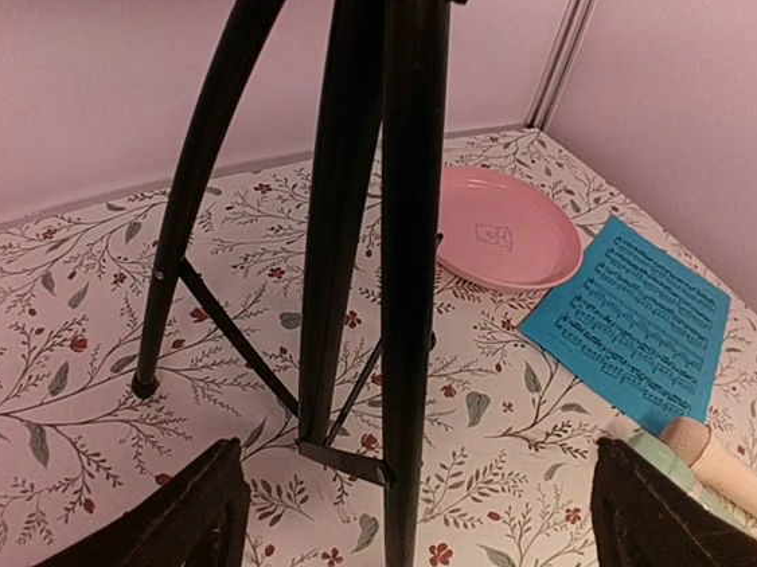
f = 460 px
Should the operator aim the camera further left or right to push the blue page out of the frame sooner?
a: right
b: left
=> b
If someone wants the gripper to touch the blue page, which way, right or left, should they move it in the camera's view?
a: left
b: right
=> b
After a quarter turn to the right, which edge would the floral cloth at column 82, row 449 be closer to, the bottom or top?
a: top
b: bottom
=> a
